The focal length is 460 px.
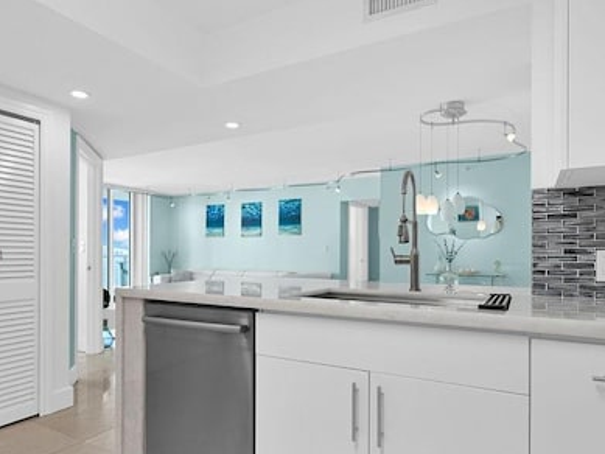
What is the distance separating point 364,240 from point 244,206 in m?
2.64

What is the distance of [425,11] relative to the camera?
210 cm

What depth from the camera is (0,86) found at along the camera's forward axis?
2.85 metres

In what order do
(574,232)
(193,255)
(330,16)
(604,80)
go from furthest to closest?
(193,255) → (330,16) → (574,232) → (604,80)

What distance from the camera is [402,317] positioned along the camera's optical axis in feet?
4.39

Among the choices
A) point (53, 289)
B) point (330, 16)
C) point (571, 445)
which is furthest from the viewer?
point (53, 289)

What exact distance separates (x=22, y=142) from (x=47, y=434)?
1839 millimetres

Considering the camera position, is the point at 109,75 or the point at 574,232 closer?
the point at 574,232

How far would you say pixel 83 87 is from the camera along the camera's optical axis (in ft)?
9.45

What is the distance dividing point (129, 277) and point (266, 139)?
5.61 m

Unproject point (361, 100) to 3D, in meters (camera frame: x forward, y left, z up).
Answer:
(3.09, -0.39, 0.83)

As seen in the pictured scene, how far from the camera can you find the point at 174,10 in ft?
8.49

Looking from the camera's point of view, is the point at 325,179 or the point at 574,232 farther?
the point at 325,179

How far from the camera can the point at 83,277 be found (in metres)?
5.08

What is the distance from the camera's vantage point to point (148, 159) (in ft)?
20.6

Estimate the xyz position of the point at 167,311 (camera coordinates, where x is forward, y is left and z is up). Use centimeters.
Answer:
(189, 57, -36)

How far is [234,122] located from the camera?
3695 millimetres

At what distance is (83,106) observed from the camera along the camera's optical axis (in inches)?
128

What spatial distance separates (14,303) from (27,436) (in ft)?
2.65

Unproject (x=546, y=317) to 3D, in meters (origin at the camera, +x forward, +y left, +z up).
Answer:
(1.17, -0.63, -0.24)

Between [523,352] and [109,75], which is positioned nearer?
[523,352]

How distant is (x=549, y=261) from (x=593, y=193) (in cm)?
29

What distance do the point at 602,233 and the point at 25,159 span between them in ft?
10.5
